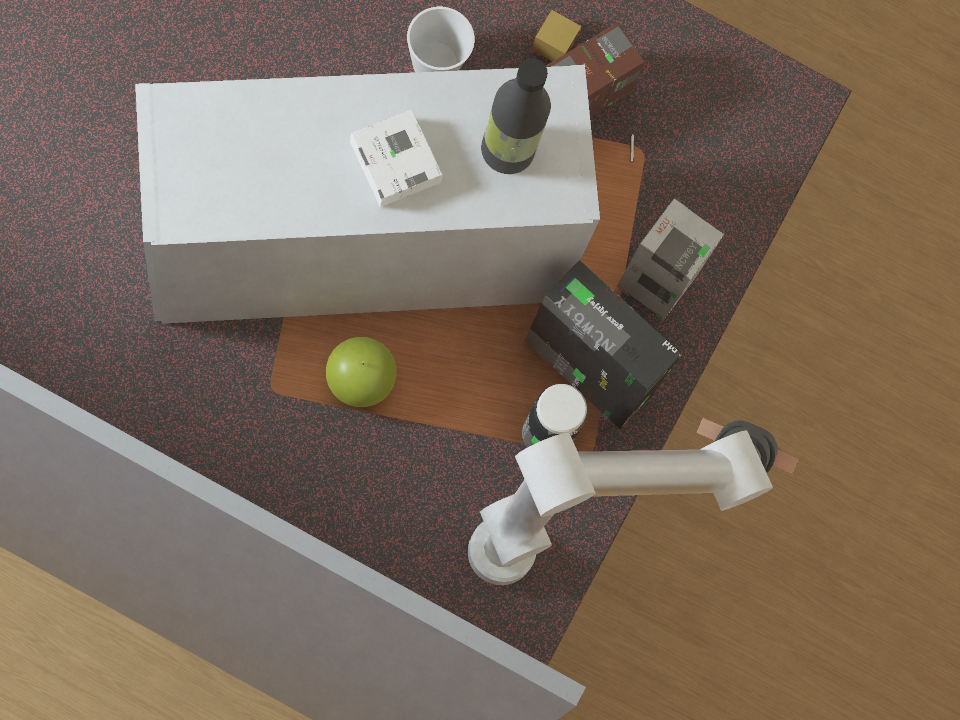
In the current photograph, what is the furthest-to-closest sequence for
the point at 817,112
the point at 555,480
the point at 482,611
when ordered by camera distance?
the point at 817,112, the point at 482,611, the point at 555,480

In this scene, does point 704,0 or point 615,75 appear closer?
point 615,75

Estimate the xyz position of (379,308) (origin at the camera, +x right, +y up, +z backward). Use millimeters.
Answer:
(-122, 62, -2839)

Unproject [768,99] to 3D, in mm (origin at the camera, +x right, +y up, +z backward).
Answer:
(366, 331, -2972)

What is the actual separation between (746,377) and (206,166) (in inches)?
54.37

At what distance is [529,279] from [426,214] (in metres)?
0.256

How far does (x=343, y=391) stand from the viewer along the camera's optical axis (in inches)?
108.83

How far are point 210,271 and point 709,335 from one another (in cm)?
64.5

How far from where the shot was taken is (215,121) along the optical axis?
255.2cm

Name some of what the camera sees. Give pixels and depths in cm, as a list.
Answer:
- bottle [517,119]: 242.1 cm

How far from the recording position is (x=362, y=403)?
277.5 centimetres

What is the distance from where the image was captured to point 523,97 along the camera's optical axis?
2384 mm

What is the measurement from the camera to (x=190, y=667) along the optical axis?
350.0 centimetres

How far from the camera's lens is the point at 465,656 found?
2253mm

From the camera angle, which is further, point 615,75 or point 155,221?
point 615,75

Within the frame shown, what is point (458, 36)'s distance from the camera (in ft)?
9.541

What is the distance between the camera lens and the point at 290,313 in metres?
2.828

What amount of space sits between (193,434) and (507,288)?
1.356 feet
